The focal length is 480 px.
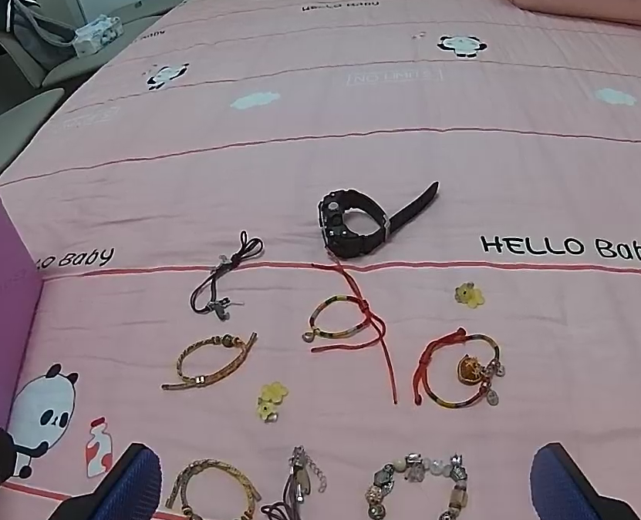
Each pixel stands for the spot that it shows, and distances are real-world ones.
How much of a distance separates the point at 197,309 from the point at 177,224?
0.462 ft

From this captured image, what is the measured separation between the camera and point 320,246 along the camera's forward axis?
1.531 ft

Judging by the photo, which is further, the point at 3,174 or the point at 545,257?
the point at 3,174

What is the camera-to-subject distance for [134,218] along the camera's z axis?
55.1cm

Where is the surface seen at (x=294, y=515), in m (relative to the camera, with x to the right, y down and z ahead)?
(-0.019, 0.164, 0.273)

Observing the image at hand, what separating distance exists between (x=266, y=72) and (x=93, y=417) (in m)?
0.673

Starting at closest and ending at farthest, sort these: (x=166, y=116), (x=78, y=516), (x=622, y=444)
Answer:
1. (x=78, y=516)
2. (x=622, y=444)
3. (x=166, y=116)

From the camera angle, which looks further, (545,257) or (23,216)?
(23,216)

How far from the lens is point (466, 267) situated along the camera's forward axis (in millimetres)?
414

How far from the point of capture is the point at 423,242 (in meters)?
0.446

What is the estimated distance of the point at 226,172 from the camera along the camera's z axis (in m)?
0.591

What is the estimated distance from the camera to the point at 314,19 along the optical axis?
3.392 ft

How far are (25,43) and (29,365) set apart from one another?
1.383m

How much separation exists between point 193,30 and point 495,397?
118.7cm

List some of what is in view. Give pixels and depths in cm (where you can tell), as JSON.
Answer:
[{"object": "yellow braided bracelet", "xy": [207, 361]}, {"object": "gold charm", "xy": [467, 375], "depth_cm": 32.8}, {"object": "beaded bracelet", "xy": [420, 498]}, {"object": "red-string bracelet", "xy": [352, 323]}, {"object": "pink bedspread", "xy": [575, 152], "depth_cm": 52.7}, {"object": "gold bead bracelet", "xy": [212, 498]}]

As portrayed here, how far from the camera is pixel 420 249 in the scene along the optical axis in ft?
1.440

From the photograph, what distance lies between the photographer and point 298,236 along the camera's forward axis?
481 mm

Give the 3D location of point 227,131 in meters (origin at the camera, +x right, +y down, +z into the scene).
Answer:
(-0.138, -0.193, 0.676)
